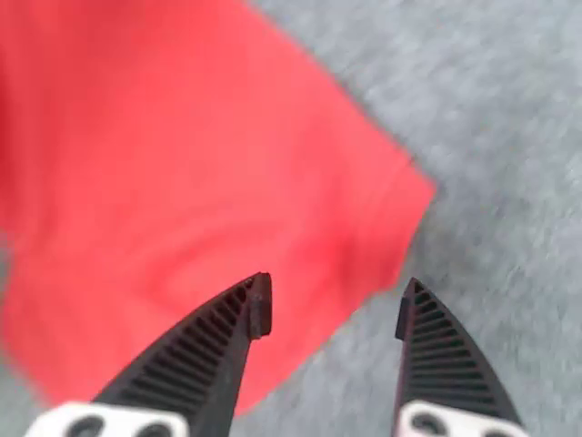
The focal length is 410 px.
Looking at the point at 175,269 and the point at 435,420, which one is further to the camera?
the point at 175,269

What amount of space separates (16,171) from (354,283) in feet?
0.575

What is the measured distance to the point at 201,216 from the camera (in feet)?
0.679

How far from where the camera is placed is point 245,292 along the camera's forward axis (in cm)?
12.4

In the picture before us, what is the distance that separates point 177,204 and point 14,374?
114 mm

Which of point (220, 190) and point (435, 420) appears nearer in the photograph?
point (435, 420)

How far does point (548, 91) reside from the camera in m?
0.232

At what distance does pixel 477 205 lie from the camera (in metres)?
0.228

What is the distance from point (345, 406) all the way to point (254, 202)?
11.9 centimetres

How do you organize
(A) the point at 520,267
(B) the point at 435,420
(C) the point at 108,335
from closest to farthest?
1. (B) the point at 435,420
2. (C) the point at 108,335
3. (A) the point at 520,267

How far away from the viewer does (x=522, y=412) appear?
231 mm

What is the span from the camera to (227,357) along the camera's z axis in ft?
0.318

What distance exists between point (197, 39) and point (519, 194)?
0.192m

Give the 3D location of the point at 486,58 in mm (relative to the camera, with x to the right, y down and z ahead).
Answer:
(103, -88, 228)

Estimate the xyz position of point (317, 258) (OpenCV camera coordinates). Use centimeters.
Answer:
(0.9, 2.1, 21.5)

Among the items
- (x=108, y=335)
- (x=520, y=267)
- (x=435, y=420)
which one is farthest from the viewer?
(x=520, y=267)

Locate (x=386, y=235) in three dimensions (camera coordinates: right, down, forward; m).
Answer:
(0.046, 0.009, 0.220)

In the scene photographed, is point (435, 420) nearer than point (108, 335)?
Yes

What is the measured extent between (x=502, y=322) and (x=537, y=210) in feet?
0.217

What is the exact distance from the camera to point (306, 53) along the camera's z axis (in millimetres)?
215

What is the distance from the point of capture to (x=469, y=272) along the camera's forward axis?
0.226 meters

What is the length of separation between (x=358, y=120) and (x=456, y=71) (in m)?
0.062

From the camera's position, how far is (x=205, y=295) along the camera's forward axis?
20.8 cm
